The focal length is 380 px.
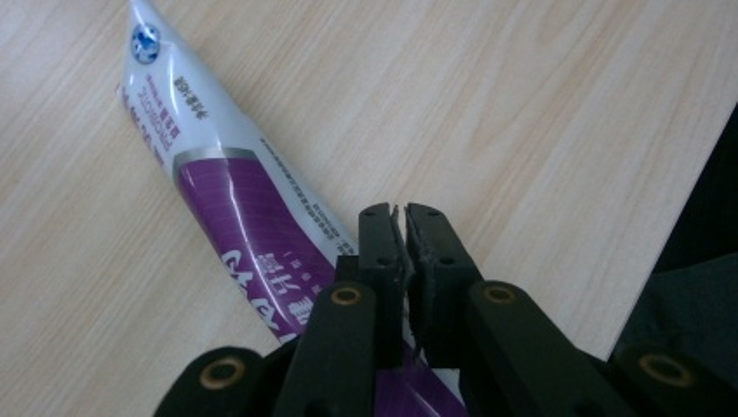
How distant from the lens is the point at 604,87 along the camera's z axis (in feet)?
0.427

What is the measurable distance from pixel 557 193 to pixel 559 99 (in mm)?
34

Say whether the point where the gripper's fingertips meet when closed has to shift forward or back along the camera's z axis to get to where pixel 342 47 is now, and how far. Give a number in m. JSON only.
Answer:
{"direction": "forward", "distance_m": 0.029}

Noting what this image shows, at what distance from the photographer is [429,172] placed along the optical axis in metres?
0.130

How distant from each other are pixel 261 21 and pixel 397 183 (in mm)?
86

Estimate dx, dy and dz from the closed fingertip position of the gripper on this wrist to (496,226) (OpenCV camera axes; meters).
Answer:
(0.032, -0.002, 0.010)

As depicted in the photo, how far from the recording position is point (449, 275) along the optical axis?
0.247 ft

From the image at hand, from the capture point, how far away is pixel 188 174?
0.119 metres

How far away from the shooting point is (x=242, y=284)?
116 millimetres

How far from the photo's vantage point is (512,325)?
0.202 ft

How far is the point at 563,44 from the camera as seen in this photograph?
0.442 feet

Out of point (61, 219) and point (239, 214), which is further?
point (61, 219)

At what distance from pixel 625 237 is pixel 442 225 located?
0.229 feet

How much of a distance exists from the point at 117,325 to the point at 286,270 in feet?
0.244

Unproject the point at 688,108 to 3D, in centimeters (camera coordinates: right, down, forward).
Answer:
(10.7, -3.4, 12.6)

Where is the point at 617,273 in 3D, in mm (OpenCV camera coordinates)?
(78, 20, 118)

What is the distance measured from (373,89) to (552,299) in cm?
9.3

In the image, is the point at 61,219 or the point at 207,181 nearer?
the point at 207,181

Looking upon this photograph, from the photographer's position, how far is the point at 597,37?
0.440 ft

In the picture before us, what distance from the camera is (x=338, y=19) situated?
145 millimetres

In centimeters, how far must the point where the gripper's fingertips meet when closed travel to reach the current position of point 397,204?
1.7

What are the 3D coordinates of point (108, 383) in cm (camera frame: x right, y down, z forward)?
(-8.7, 5.8, 12.5)

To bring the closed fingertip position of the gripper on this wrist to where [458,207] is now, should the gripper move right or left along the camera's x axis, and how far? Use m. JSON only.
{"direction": "right", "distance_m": 0.020}

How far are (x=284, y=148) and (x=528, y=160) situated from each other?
8.5 cm
